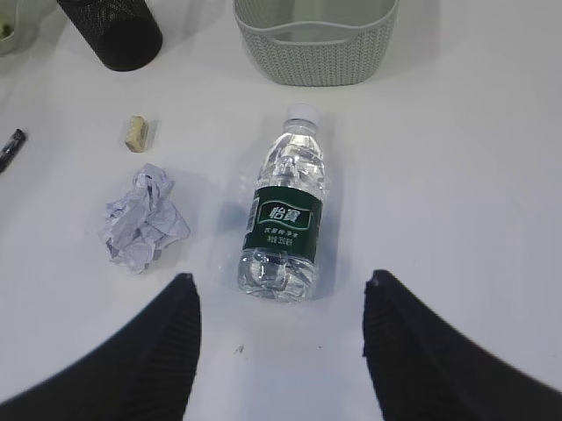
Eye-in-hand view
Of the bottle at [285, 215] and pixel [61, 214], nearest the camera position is the bottle at [285, 215].
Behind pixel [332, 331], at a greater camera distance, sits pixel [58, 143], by 12.8 centimetres.
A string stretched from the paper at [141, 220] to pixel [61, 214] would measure 12.7 centimetres.
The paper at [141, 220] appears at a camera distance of 37.0 centimetres.
